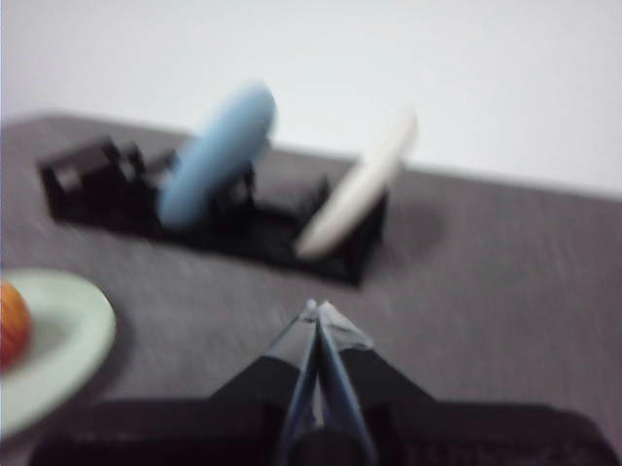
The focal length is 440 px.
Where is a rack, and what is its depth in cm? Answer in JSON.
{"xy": [108, 189], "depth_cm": 55.4}
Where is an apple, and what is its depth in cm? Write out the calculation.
Location: (12, 325)
Edges: (16, 288), (16, 363)
Size in pixels = 363 - 288 = 75 px
Actual size: about 5.8 cm
Depth = focal length * actual size / size in pixels = 440 * 5.8 / 75 = 34.0 cm
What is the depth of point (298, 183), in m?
0.710
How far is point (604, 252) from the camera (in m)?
0.551
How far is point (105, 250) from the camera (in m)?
0.503
